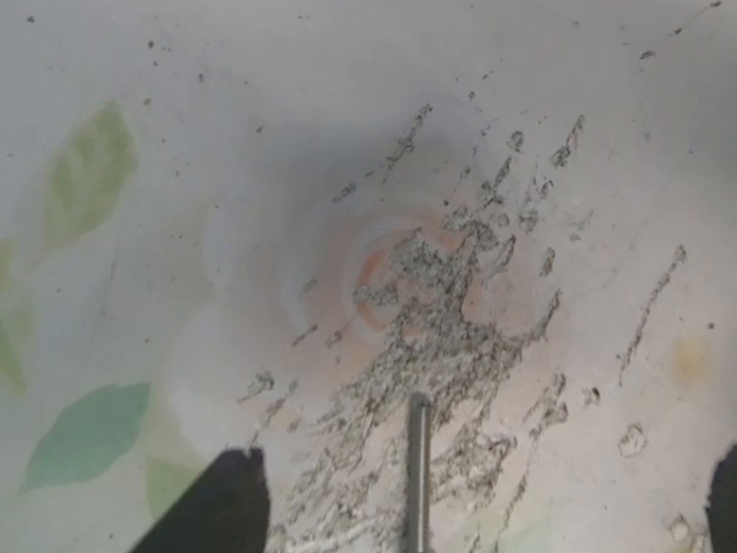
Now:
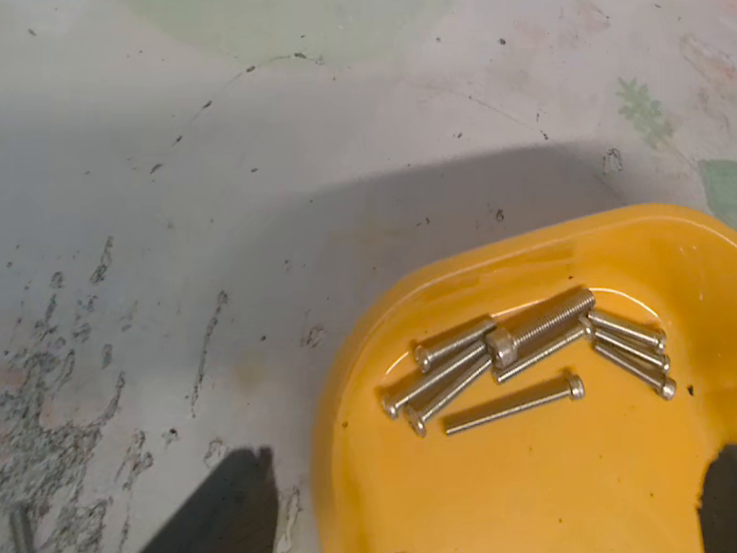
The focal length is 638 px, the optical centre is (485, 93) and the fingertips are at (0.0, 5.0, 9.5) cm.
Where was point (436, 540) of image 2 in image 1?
out of view
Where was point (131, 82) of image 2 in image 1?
out of view
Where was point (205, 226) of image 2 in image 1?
[681, 154]
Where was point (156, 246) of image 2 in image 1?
[626, 153]
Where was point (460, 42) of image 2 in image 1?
out of view
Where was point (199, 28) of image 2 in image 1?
out of view
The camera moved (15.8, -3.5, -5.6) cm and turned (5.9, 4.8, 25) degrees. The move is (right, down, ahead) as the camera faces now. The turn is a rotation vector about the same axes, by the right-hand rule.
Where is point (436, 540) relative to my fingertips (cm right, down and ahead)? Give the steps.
Same point in image 1: out of view, so can't triangulate
Depth ≈ 22.5 cm
Right of the camera ≈ -1.7 cm
Down from the camera ≈ 14.7 cm
From the fingertips = (right, down, depth) − fingertips = (-1.7, 14.7, 22.5) − (0.0, 5.0, 9.5) = (-1.7, 9.7, 13.0) cm
Is that point where the fingertips would close? no
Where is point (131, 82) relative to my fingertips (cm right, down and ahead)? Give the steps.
Same point in image 1: out of view, so can't triangulate
Depth ≈ 26.1 cm
Right of the camera = (x − centre x) × depth / focal length = (131 − 485) × 26.1 / 638 = -14.5 cm
Down from the camera = (y − centre y) × depth / focal length = (82 − 93) × 26.1 / 638 = -0.5 cm
From the fingertips = (right, down, depth) − fingertips = (-14.5, -0.5, 26.1) − (0.0, 5.0, 9.5) = (-14.5, -5.5, 16.6) cm
Is that point where the fingertips would close? no
